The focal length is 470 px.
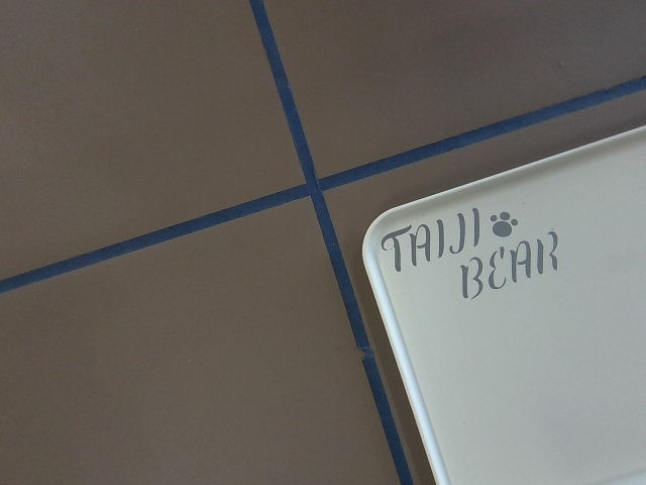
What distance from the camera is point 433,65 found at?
0.358m

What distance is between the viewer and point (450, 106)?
35.9 centimetres

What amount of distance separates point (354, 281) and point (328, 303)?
0.088 ft

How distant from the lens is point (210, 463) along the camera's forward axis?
0.375 m

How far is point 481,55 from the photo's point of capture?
1.171 feet

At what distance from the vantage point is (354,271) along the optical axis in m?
0.366

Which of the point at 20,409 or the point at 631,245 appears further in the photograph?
the point at 20,409

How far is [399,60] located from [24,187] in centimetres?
31.2

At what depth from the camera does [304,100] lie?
0.363 m

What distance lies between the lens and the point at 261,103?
364mm

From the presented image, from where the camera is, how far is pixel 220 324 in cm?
37.2

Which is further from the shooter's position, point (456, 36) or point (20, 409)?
point (20, 409)

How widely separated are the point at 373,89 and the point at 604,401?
0.299m

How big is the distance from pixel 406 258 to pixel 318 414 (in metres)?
0.141

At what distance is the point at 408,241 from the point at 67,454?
32.4cm

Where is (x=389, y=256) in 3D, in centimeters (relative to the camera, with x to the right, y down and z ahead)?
(5.1, 0.9, 36.2)

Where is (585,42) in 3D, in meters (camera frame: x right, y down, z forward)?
(0.199, -0.153, 0.354)

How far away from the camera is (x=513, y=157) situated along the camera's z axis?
35.9 centimetres

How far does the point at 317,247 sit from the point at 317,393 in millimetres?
115

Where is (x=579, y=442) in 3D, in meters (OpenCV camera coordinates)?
(0.199, 0.153, 0.362)
